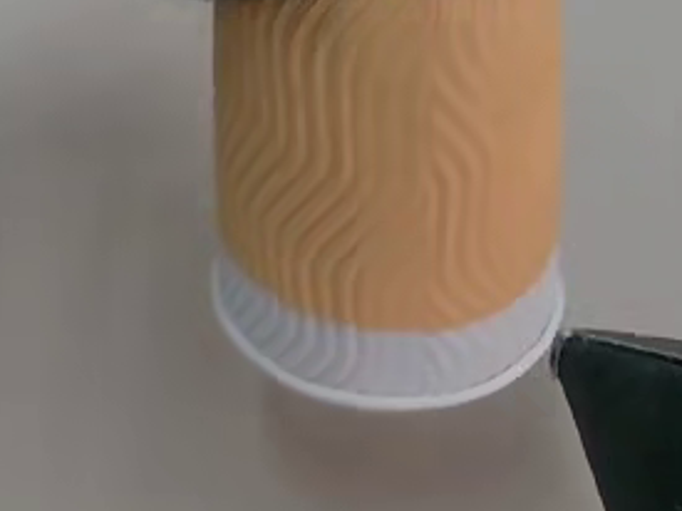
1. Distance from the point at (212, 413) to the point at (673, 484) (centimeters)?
about 16.1cm
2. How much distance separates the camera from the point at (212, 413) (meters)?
about 0.235m
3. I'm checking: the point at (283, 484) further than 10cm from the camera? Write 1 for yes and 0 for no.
1
